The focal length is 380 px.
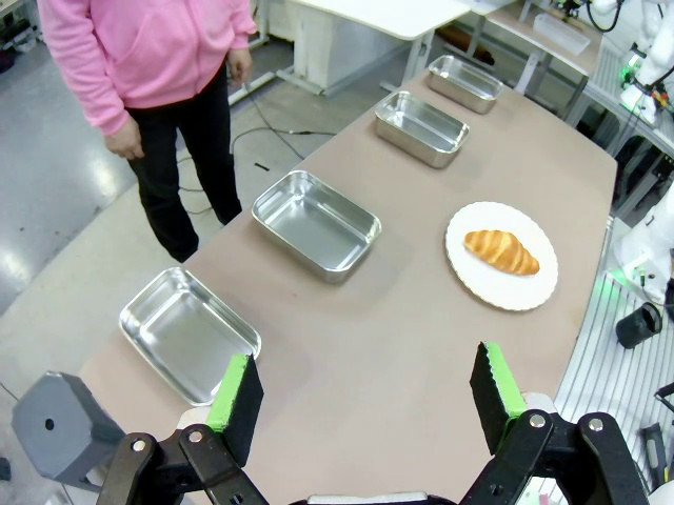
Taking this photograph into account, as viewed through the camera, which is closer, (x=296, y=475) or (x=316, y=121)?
(x=296, y=475)

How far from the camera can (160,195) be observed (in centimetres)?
112.4

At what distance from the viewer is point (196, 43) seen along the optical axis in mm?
717

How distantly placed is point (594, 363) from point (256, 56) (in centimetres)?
266.9

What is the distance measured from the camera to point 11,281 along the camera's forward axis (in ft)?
4.65

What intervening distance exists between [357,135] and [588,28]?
2034 millimetres

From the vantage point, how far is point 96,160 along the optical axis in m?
1.85

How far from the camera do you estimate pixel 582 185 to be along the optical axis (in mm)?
785

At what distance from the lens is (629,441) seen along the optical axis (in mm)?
610

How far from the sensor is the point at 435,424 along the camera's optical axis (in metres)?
0.49

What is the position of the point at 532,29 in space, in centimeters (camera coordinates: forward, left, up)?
(138.5, -90.7, 106.1)

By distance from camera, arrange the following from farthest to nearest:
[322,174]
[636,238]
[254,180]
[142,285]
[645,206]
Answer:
[645,206] > [254,180] > [142,285] > [636,238] > [322,174]

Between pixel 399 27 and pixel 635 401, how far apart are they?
4.205 ft

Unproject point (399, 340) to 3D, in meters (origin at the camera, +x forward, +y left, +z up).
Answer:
(0.549, -0.092, -0.121)

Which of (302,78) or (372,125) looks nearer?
(372,125)

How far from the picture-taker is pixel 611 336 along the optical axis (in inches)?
29.26

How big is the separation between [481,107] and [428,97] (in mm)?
136

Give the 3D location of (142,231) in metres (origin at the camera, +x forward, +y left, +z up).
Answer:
(1.661, 0.927, 0.125)

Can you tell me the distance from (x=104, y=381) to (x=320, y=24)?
204.6cm

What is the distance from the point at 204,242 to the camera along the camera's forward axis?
1.66 m

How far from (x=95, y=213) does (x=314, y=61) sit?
4.939ft

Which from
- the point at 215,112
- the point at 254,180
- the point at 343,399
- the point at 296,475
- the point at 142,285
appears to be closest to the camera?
the point at 296,475

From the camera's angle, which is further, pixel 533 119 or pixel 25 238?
pixel 25 238
